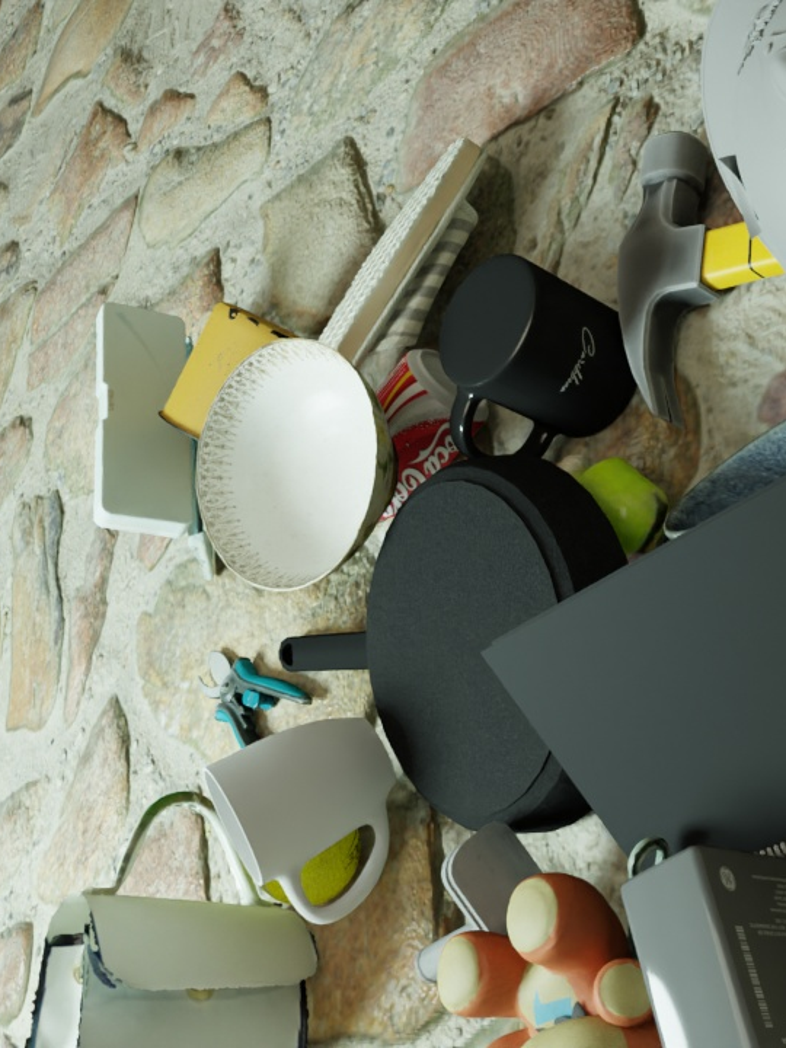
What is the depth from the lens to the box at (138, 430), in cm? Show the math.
Opposite edges: (176, 316), (208, 577)
True size across the line of sight ≈ 19.9 cm
Size in the image = √((208 − 176)² + (577 − 316)²) = 263 px
Focal length ≈ 1340 px
Distance = focal length × true size ÷ size in the image = 1340 × 19.9 ÷ 263 = 101.4 cm
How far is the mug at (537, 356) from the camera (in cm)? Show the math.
Opposite edges: (532, 262), (532, 454)
True size across the line of sight ≈ 10.9 cm
Size in the image = 454 − 262 = 192 px
Distance = focal length × true size ÷ size in the image = 1340 × 10.9 ÷ 192 = 76.1 cm
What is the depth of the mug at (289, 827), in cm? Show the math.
Opposite edges: (316, 721), (316, 925)
True size across the line of sight ≈ 11.3 cm
Size in the image = 925 − 721 = 204 px
Distance = focal length × true size ÷ size in the image = 1340 × 11.3 ÷ 204 = 74.2 cm
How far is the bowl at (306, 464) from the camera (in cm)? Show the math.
Opposite edges: (293, 338), (293, 590)
True size across the line of sight ≈ 14.9 cm
Size in the image = 590 − 338 = 252 px
Distance = focal length × true size ÷ size in the image = 1340 × 14.9 ÷ 252 = 79.2 cm
